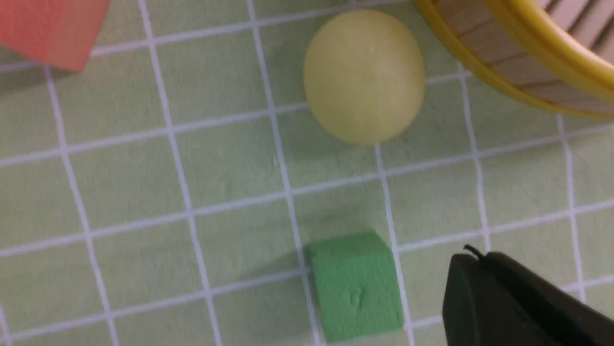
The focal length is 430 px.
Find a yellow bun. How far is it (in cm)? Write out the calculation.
Pixel: (363, 73)
Edges: (304, 85), (423, 68)
Size in the image = sqrt((423 - 304)^2 + (85 - 68)^2) = 120 px
True size: about 5.1 cm
Distance = focal length * true size / size in the image = 430 * 5.1 / 120 = 18.3 cm
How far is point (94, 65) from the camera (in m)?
0.197
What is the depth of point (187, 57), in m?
0.201
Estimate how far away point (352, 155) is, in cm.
21.2
